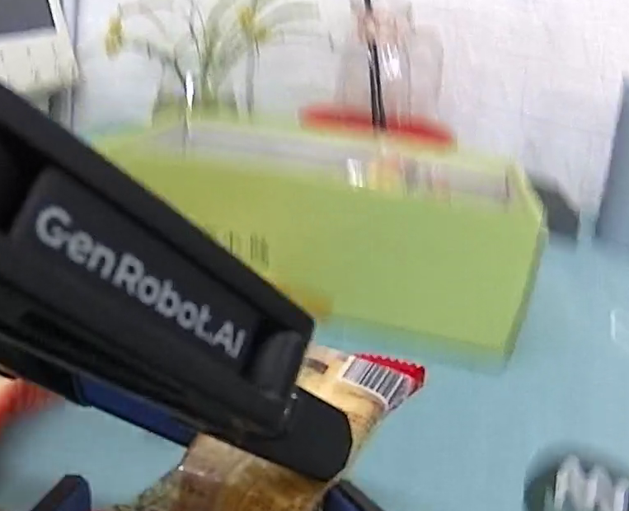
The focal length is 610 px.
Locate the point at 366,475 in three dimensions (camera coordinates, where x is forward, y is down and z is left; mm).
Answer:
(257, 96, -25)

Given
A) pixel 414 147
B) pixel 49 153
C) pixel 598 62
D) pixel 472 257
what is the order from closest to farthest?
pixel 49 153 < pixel 472 257 < pixel 414 147 < pixel 598 62

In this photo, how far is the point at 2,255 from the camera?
0.059 meters

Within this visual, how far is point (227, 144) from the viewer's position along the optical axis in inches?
20.37

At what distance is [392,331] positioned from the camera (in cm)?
36.9

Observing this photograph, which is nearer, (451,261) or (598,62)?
(451,261)

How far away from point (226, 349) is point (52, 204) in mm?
32

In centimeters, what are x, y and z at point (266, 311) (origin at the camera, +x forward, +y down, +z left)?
(8.4, 0.8, 0.7)

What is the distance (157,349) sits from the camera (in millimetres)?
74

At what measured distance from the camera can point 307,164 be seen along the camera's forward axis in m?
0.508

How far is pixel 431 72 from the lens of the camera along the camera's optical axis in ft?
2.374

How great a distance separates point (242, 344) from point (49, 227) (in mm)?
33

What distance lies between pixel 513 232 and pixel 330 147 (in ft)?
0.686

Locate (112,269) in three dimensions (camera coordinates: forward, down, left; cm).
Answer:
(6.9, 0.1, 2.4)

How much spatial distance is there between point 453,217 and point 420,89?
44.7cm

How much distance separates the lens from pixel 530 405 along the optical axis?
0.325 metres

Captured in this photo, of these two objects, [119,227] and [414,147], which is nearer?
[119,227]

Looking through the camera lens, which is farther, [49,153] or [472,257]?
[472,257]

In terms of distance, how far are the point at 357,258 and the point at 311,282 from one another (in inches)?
1.29

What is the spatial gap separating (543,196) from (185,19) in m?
0.557

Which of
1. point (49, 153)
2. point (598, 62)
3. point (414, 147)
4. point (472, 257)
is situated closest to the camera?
point (49, 153)

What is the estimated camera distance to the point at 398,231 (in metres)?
0.345

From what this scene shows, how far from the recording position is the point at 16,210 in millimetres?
62
